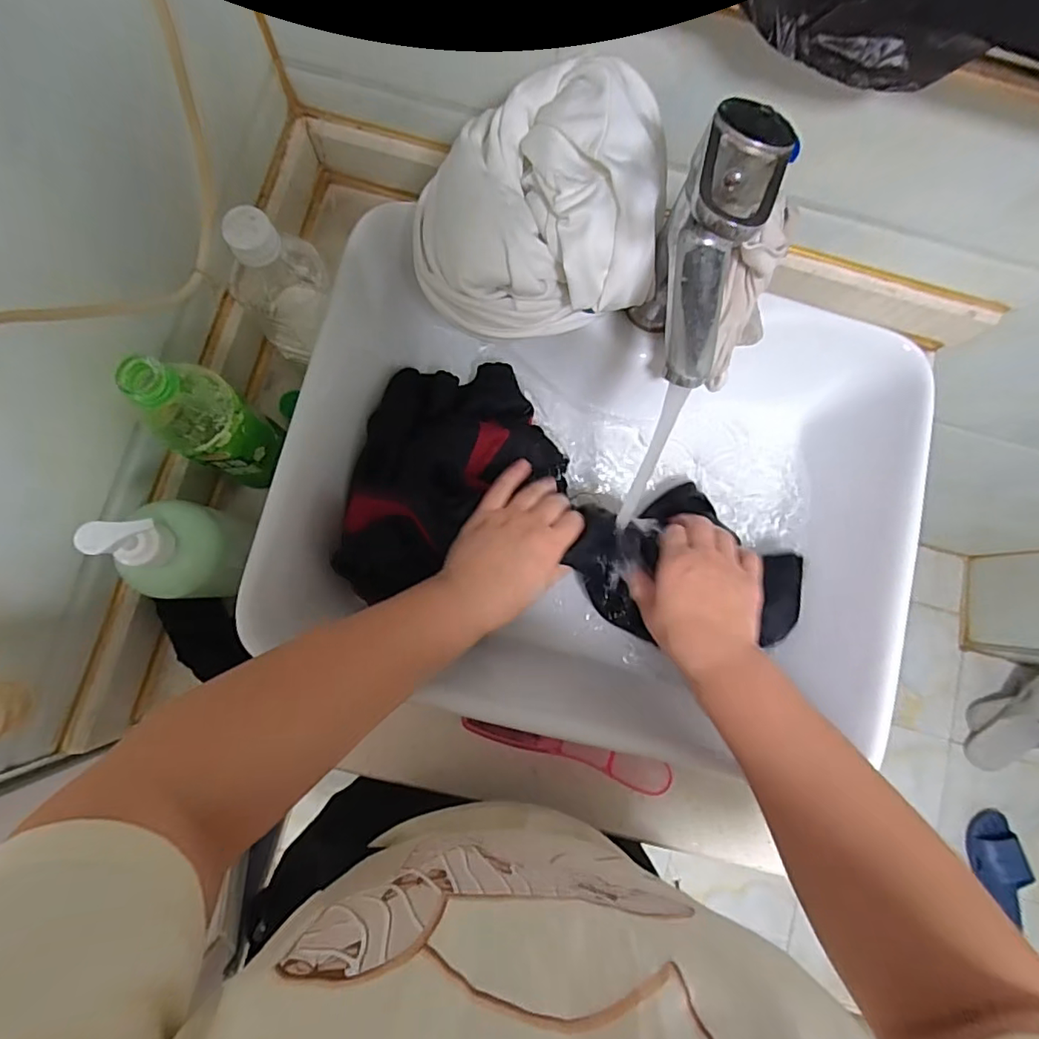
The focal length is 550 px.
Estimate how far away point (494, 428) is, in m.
0.413
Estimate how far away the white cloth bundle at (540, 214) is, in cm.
37.6
